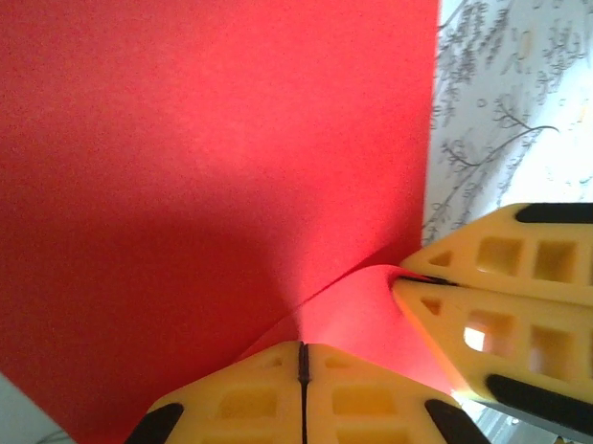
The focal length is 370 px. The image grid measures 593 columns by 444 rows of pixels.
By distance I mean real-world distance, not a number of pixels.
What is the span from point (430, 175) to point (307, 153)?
5.1 centimetres

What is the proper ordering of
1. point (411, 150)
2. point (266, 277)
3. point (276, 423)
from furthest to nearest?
1. point (411, 150)
2. point (266, 277)
3. point (276, 423)

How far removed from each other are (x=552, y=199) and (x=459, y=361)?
16.1 centimetres

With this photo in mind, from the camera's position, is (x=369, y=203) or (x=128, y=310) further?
(x=369, y=203)

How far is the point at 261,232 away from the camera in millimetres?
76

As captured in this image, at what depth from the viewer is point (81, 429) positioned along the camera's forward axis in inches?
2.50

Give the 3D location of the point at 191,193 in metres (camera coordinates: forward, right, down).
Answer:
(0.063, -0.018, -0.005)

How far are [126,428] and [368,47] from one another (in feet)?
0.294

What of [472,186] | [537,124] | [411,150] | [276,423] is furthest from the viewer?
[537,124]

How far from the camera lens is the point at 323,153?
80 mm

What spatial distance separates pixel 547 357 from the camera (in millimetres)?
81

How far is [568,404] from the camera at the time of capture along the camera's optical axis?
7.4cm

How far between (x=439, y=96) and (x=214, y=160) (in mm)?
69

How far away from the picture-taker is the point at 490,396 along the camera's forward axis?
81 mm

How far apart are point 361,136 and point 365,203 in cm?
1.8

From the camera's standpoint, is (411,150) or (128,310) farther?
(411,150)

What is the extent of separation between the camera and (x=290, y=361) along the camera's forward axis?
0.260ft

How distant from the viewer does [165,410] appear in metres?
0.061

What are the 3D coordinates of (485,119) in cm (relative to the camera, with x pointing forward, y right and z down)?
(12.3, 6.2, -3.4)

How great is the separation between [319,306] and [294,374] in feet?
0.080

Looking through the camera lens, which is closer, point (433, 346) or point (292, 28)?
point (292, 28)

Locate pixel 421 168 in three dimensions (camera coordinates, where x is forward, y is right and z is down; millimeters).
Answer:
(107, 36, -15)

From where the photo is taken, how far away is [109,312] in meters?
0.060
